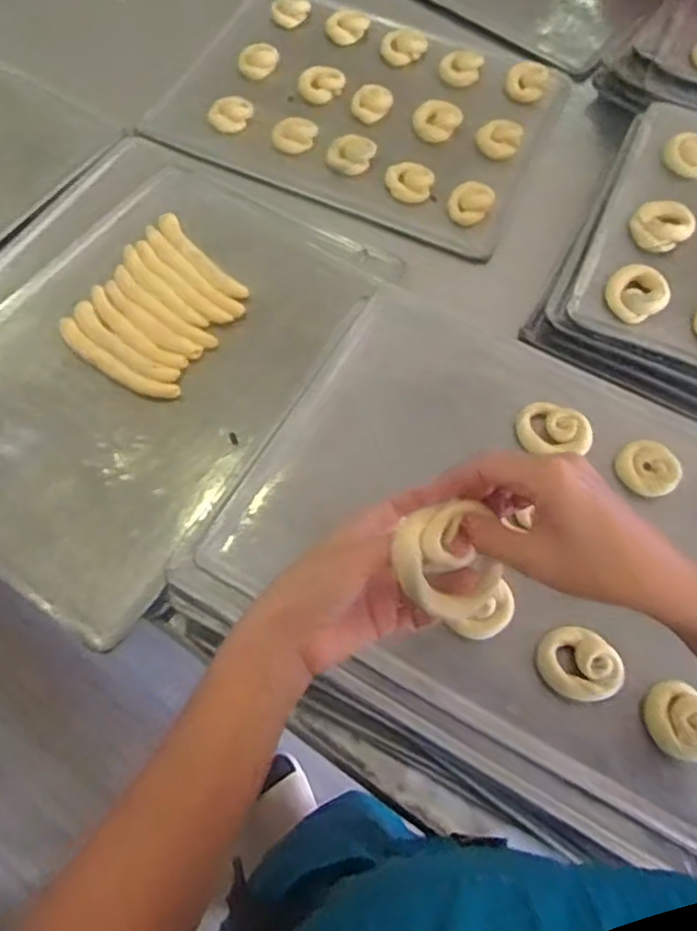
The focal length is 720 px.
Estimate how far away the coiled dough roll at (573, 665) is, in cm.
54.9
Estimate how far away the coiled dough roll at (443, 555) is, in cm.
42.6
